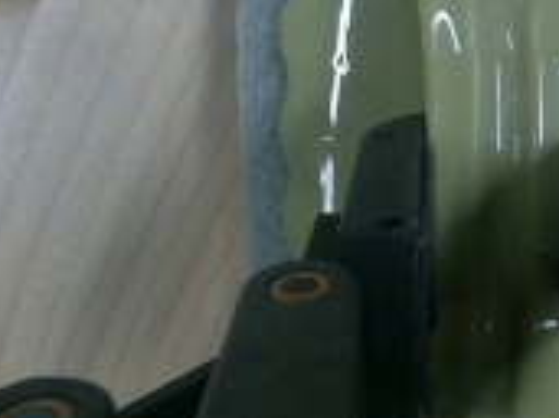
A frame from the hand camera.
Camera-to-spot at (x=482, y=155) range (inches)?
3.7
What's the camera-distance offset of the spot at (x=491, y=96) beyond the spot at (x=305, y=341) (inches)?
1.0
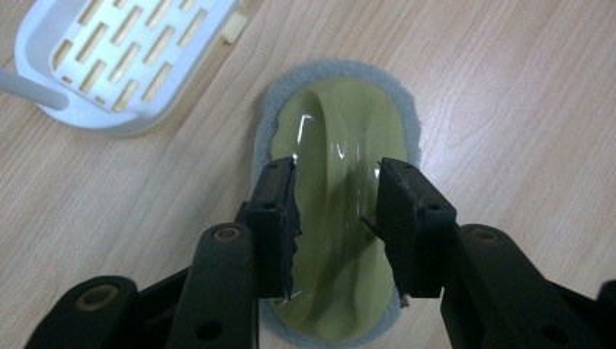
Camera-to-spot at (x=313, y=262) range (inches)?
5.0
What's the camera-distance offset of the spot at (x=456, y=16) beyond the spot at (x=311, y=106) (inches)?
1.7
